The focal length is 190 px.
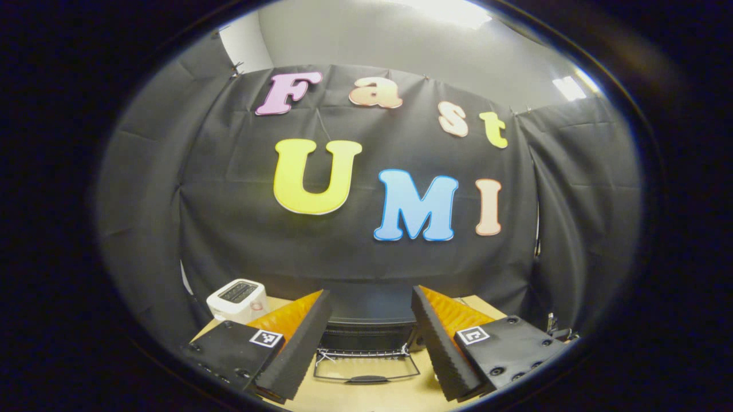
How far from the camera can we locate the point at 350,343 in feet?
1.336

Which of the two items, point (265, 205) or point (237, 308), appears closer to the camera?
point (237, 308)

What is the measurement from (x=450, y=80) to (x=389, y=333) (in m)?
1.420

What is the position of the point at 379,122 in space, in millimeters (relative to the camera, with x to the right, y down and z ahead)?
(55, -418, 700)

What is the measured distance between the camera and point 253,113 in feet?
2.037

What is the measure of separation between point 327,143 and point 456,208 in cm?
62.1

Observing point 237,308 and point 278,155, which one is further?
point 278,155

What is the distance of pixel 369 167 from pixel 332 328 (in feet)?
2.155

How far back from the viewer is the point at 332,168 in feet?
2.204

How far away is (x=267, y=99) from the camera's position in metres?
0.637

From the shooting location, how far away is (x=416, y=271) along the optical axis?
71.3cm

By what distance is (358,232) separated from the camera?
68.3 centimetres

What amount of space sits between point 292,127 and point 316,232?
0.506 m

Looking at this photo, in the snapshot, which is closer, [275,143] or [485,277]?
[275,143]

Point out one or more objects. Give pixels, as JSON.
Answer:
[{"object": "table", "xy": [366, 395]}]

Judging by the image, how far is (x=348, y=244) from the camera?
67.9 centimetres

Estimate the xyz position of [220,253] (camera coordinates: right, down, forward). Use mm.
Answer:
(-642, 220, 592)

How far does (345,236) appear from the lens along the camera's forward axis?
0.676 meters
